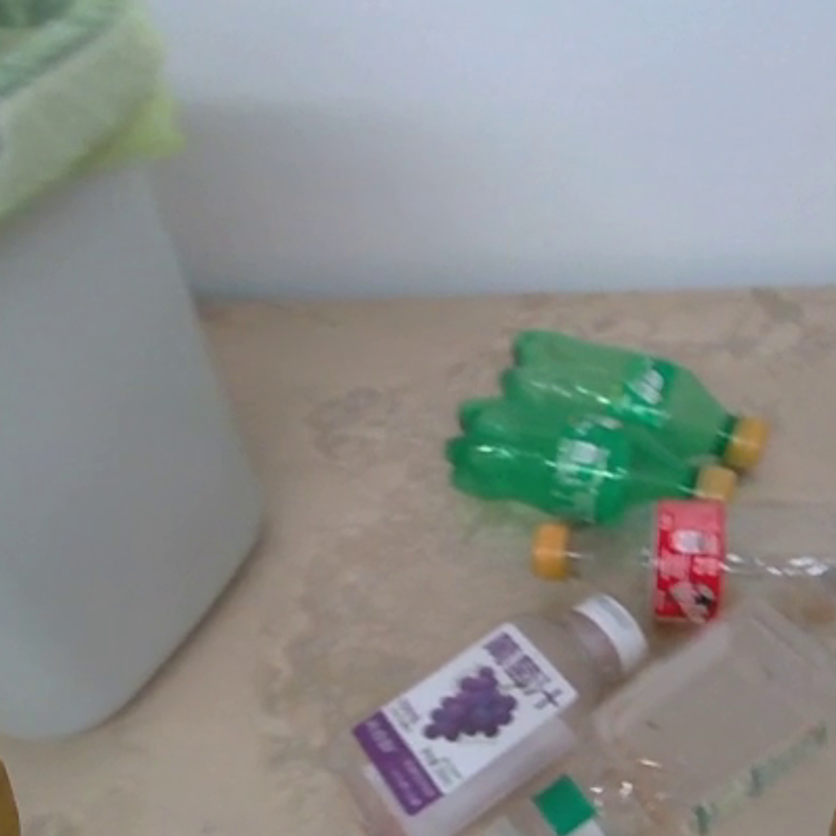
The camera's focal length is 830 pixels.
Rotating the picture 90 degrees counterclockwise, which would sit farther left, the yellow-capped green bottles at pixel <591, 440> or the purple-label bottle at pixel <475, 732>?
The yellow-capped green bottles.
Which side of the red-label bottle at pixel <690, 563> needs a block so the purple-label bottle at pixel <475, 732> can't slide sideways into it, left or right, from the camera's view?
Left.
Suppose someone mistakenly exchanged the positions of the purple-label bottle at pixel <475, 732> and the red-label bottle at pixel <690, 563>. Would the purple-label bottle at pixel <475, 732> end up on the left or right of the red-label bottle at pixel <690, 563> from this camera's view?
Right.
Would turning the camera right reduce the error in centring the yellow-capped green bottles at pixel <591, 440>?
Yes.
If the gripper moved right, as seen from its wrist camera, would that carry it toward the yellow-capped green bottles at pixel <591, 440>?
Yes.
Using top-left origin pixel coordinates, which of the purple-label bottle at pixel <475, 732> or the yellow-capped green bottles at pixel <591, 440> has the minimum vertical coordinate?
The yellow-capped green bottles.
